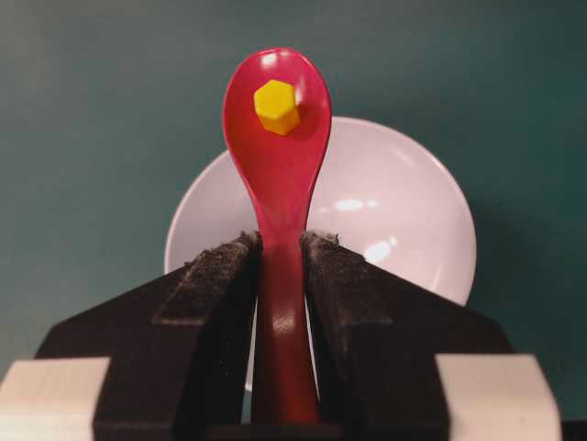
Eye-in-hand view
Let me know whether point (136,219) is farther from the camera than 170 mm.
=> yes
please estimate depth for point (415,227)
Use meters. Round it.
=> 0.32 m
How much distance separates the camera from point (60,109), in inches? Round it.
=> 18 in
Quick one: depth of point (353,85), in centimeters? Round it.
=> 42 cm
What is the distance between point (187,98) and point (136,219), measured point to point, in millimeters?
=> 102 mm
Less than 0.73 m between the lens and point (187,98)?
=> yes
